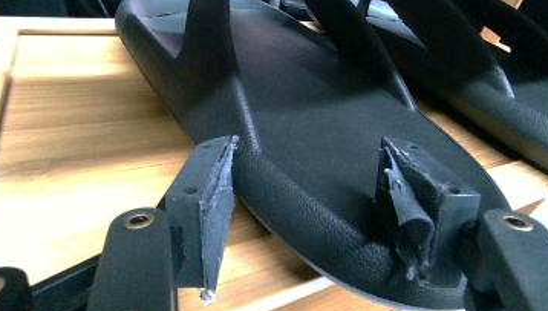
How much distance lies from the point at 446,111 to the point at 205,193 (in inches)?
8.11

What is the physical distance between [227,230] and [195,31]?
93 mm

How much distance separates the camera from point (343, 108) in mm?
179

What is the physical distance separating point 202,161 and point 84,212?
5.8 centimetres

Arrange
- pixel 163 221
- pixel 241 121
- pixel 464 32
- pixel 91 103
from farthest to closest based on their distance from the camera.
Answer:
1. pixel 464 32
2. pixel 91 103
3. pixel 241 121
4. pixel 163 221

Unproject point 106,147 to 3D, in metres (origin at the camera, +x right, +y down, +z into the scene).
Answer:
(-0.071, -0.003, 0.140)

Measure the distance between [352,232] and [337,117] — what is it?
92mm

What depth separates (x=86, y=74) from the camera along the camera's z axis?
0.180 m

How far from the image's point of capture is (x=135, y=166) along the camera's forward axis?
0.439ft

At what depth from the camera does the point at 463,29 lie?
20.6 cm

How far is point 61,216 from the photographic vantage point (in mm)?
111

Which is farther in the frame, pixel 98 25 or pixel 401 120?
pixel 98 25

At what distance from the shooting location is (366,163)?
0.133 metres

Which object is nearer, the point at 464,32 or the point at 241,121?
the point at 241,121

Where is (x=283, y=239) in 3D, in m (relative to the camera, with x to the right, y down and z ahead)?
(0.003, 0.023, 0.089)

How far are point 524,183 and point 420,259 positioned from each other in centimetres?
13.1

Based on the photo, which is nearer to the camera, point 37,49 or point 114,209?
point 114,209

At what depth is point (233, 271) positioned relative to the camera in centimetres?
9.6

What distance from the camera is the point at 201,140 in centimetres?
12.0

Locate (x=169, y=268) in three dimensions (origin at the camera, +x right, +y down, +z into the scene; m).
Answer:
(-0.017, 0.019, 0.055)

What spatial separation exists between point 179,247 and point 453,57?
0.211 metres

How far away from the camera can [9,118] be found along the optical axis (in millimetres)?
143

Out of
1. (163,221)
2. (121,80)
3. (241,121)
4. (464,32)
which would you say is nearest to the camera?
(163,221)
